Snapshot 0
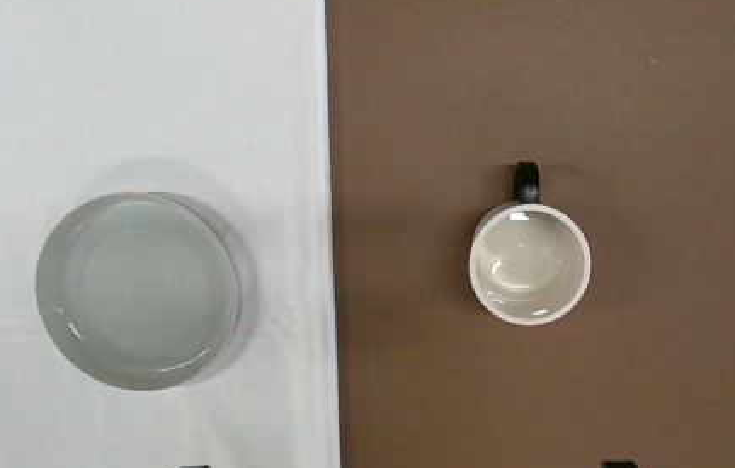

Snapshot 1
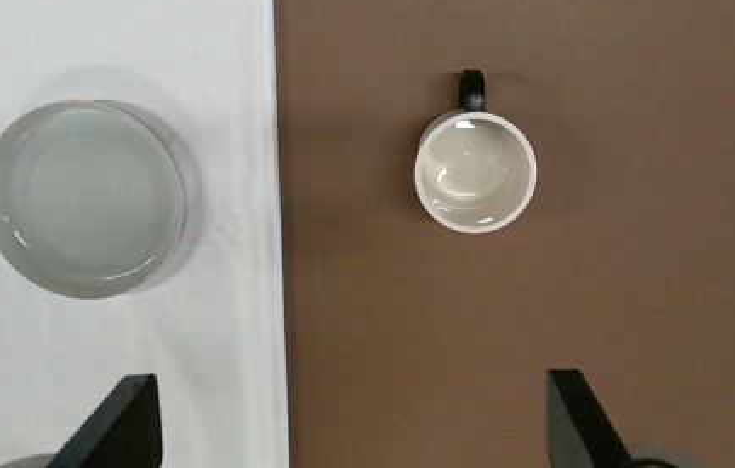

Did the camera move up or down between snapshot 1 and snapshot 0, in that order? up
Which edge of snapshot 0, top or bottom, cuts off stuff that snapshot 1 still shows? bottom
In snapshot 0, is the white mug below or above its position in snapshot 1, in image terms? below
